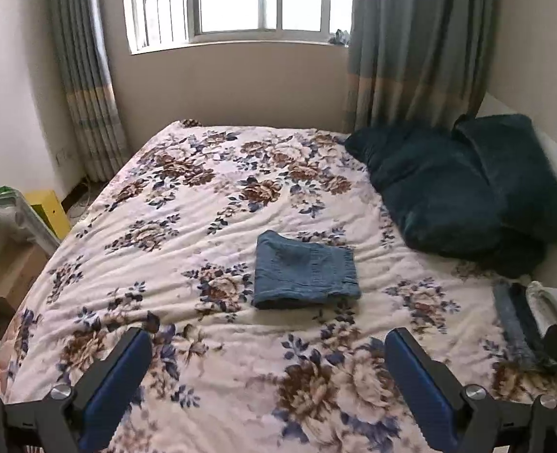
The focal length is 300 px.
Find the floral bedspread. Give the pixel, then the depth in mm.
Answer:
(216,206), 1030 mm

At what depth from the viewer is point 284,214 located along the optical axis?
1.014 m

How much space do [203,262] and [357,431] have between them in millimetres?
599

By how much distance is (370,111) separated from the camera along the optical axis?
5.123ft

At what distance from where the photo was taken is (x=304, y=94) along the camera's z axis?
1.651m

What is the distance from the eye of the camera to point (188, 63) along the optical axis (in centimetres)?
158.9

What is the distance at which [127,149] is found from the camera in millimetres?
1939

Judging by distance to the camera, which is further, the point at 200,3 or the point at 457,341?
the point at 200,3

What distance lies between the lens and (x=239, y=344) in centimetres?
64.2

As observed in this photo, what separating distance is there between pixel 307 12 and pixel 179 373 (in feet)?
6.168

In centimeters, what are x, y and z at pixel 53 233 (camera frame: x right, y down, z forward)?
(-132.6, 2.1, 140.0)

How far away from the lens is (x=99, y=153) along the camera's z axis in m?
1.875

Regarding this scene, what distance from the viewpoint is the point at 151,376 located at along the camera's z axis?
55.7cm

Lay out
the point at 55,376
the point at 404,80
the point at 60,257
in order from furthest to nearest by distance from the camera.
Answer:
the point at 404,80
the point at 60,257
the point at 55,376

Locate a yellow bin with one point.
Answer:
[45,206]

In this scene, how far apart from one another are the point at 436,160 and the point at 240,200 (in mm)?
731

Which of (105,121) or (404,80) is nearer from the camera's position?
(404,80)

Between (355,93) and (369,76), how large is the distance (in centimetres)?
14.2

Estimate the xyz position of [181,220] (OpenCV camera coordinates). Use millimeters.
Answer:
(-326, -22, 966)
